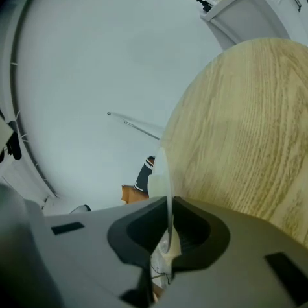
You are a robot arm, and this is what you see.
Between point (248, 152) and point (230, 84), the one closer to the camera is point (248, 152).
In this photo, of point (84, 148) and point (131, 190), the more distant one is point (131, 190).
The camera's distance to point (188, 133) comes out to 243 mm.
For point (124, 177) versus point (242, 158), the deeper object is point (124, 177).
The actual distance between point (124, 177) and point (84, 148) is close to 647 mm.
